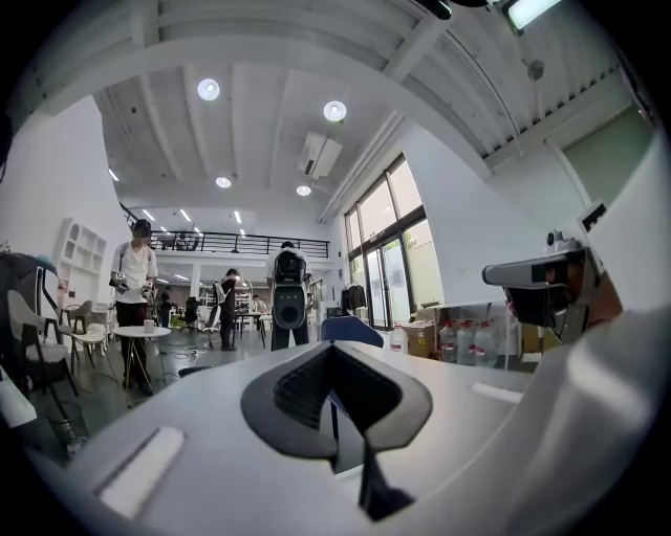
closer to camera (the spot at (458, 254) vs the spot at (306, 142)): The spot at (458, 254)
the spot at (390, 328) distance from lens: 3.83 metres
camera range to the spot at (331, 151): 4.28 metres
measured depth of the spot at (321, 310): 6.57 metres
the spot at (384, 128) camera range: 3.43 metres
